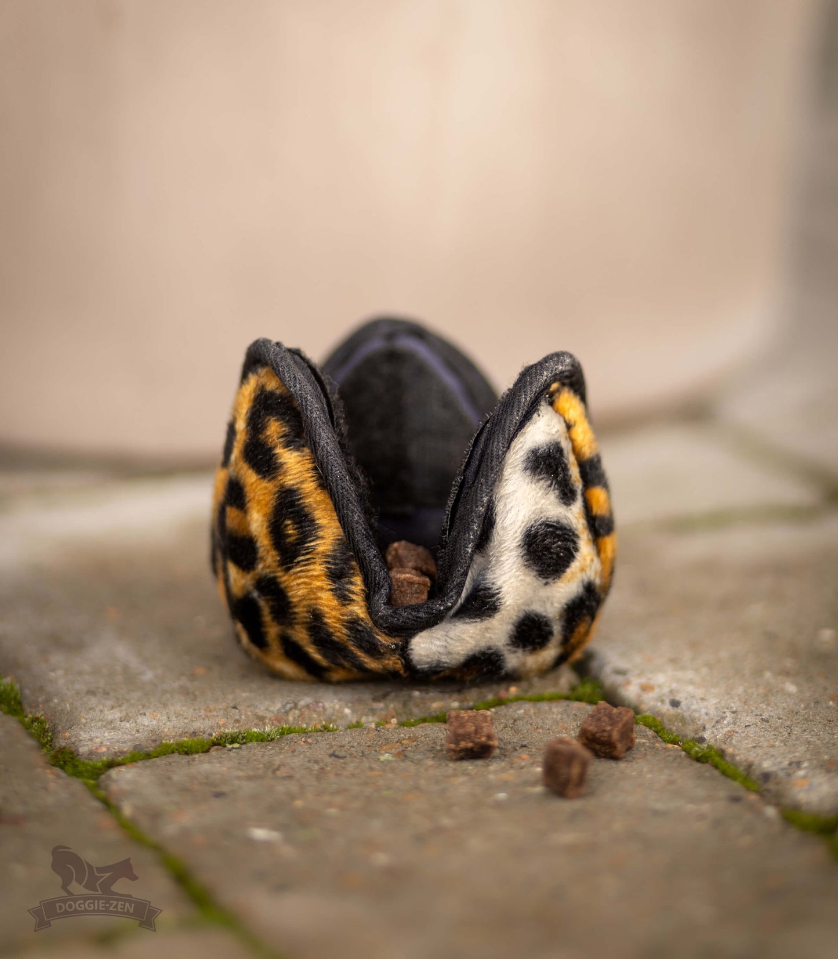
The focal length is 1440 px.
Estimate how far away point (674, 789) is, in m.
0.33
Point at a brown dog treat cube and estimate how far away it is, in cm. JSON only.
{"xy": [565, 766], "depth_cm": 32.2}
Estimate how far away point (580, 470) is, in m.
0.37
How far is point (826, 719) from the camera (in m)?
0.37
